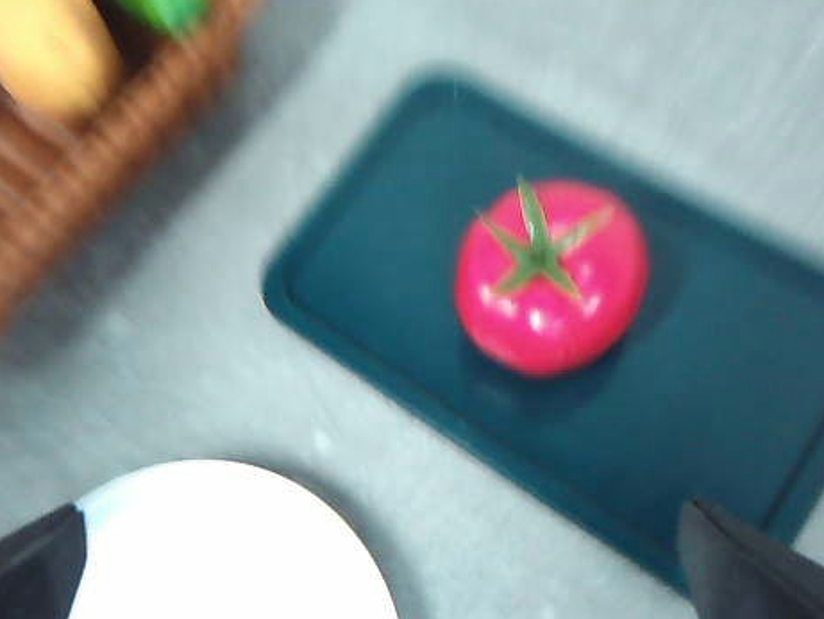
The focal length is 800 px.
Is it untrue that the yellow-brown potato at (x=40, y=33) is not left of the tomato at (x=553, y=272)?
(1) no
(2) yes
(2)
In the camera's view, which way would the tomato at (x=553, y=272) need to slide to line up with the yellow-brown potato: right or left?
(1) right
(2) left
(2)
